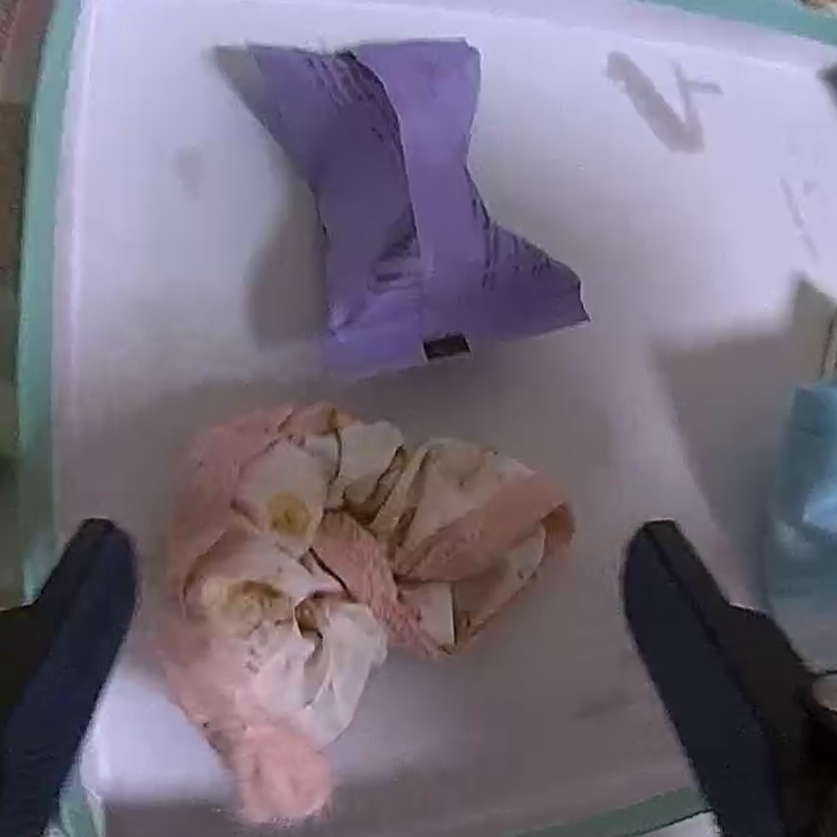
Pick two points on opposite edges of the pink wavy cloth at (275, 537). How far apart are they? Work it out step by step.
Physical span ≈ 5.3 cm
Edge pixels: (189, 458), (392, 644)
Span in pixels = sqrt((392 - 189)^2 + (644 - 458)^2) = 275 px
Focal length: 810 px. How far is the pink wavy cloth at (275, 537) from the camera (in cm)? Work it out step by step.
Distance = focal length * physical span / span in pixels = 810 * 5.3 / 275 = 15.6 cm
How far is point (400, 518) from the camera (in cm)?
15.5
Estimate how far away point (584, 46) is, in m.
0.246
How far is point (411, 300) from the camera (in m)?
0.165
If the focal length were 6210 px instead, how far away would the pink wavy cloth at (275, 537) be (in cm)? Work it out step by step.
Distance = focal length * physical span / span in pixels = 6210 * 5.3 / 275 = 119.7 cm
